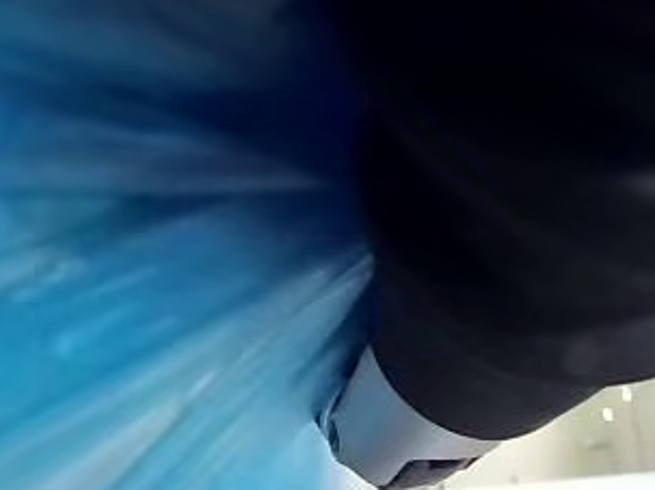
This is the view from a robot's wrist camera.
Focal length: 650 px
Distance of pixel (576, 387) relative to pixel (338, 132)?
A: 4.2 centimetres
B: 1.6 centimetres
C: 6.9 centimetres
D: 2.6 centimetres
A

Which is at a greater distance from the camera, pixel (338, 132) or pixel (130, 473)?
A: pixel (130, 473)
B: pixel (338, 132)
A

Pixel (98, 329) — depth?
A: 14.9 centimetres
B: 27.7 centimetres
C: 8.0 centimetres
D: 51.7 centimetres
C

What is the true 3D distance from pixel (556, 219) to pixel (152, 93)?
A: 2.7 centimetres
B: 5.0 centimetres
B

How much is the distance from pixel (130, 473) to pixel (24, 100)?
A: 6.5 centimetres
B: 4.3 centimetres
A

In this picture, how far from the camera is pixel (152, 93)?
A: 3.8 centimetres
B: 6.7 centimetres
C: 11.8 centimetres
D: 20.6 centimetres
B

Is pixel (556, 219) nearer than 20 centimetres to the camera or not?
A: No
B: Yes
B

